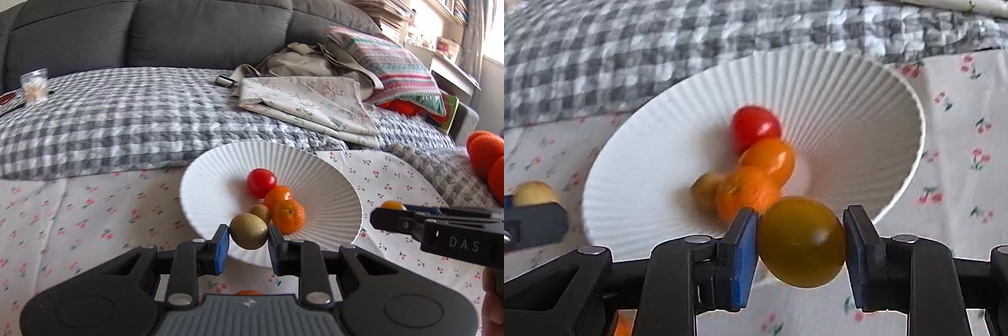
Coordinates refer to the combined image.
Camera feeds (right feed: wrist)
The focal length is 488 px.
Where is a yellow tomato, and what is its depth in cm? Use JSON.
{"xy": [803, 241], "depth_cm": 12.7}
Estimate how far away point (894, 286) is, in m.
0.095
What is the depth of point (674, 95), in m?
0.372
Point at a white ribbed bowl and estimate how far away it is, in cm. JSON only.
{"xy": [835, 88], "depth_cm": 34.6}
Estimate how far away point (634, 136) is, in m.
0.343
